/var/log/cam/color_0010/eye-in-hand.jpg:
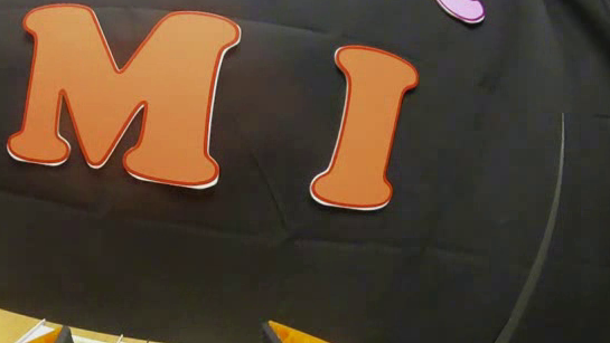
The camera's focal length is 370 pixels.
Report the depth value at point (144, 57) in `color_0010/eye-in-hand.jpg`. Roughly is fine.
~484mm
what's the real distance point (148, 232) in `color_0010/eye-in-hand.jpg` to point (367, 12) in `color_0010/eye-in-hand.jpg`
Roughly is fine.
~577mm
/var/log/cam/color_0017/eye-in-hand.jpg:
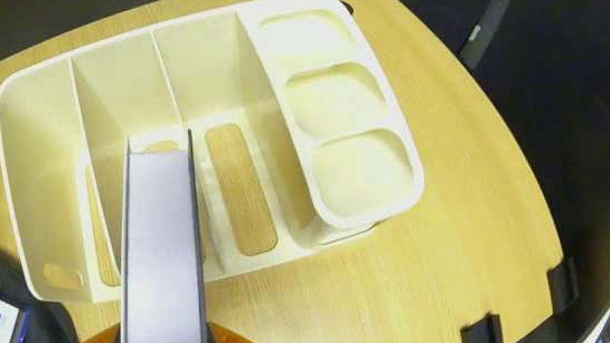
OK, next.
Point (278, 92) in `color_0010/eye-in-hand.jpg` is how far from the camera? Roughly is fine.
~550mm
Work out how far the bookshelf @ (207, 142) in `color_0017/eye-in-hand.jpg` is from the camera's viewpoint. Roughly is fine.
~424mm
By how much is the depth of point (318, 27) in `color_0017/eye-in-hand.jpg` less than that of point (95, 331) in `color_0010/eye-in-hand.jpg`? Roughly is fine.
254mm
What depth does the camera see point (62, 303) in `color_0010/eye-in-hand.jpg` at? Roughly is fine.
~536mm
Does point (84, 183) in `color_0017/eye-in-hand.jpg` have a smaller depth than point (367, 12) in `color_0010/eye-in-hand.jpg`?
yes
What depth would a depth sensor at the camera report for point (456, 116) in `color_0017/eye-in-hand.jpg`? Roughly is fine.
~495mm
